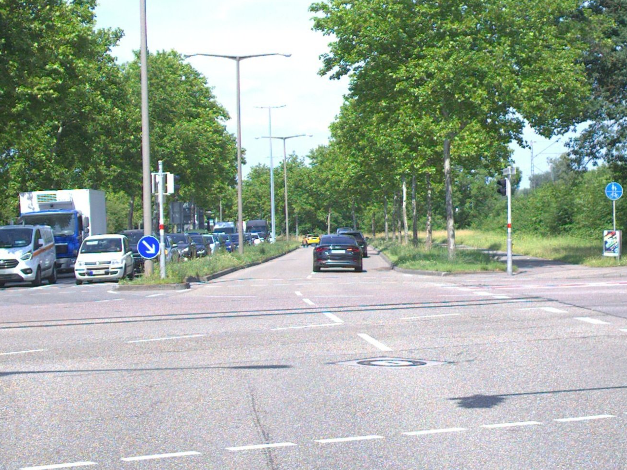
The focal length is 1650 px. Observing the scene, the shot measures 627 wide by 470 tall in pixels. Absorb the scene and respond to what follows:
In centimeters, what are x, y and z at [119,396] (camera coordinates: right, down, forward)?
(-164, 135, 1394)

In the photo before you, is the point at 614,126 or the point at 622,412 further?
the point at 614,126

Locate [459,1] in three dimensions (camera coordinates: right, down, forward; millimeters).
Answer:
(4998, -7975, 56501)

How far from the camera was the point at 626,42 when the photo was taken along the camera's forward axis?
58.9m

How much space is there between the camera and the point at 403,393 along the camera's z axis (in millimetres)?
14009

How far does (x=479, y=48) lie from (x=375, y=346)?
122 ft

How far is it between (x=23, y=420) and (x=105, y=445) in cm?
167

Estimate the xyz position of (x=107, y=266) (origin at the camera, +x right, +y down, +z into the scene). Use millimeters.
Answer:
(-6340, 963, 50952)

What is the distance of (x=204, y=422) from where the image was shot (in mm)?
12136

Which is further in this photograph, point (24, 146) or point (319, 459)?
point (24, 146)

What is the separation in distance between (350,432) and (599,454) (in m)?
1.98

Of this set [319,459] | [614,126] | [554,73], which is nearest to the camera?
[319,459]

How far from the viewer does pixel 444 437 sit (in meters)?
11.3

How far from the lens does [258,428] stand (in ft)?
38.5

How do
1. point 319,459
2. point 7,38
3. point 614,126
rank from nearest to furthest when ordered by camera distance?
point 319,459 → point 7,38 → point 614,126

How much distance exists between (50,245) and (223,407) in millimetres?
40025

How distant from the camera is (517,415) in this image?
486 inches

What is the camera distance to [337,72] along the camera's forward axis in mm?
59966

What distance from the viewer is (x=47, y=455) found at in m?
10.5

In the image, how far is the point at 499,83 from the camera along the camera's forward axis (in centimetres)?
5572

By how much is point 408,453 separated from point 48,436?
2607 mm

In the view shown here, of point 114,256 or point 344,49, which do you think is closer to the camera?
point 114,256

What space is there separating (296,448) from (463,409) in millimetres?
2496
